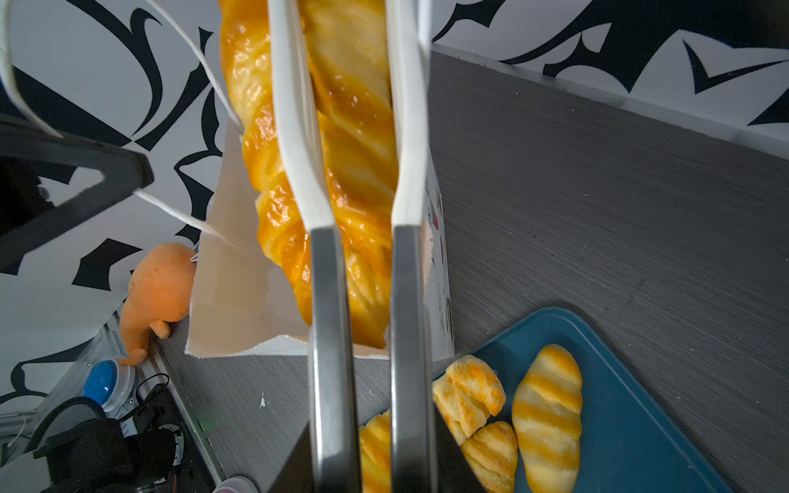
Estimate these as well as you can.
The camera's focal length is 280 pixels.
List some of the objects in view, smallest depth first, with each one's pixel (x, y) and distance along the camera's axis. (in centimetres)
- blue tray: [628, 443], 26.4 cm
- small bread roll: [547, 404], 26.5 cm
- small bread roll: [491, 452], 27.0 cm
- small bread roll: [469, 392], 28.5 cm
- orange plush toy: [160, 287], 42.8 cm
- blue push button: [100, 383], 47.2 cm

